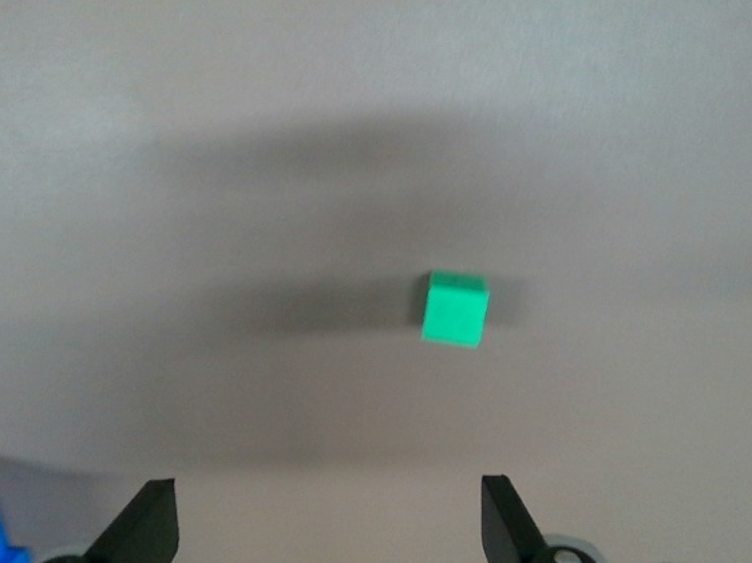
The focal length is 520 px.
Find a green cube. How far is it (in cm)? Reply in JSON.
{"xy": [458, 296], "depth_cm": 32.7}
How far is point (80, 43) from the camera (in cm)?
32.3
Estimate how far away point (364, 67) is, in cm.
30.5
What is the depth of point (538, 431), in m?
0.377
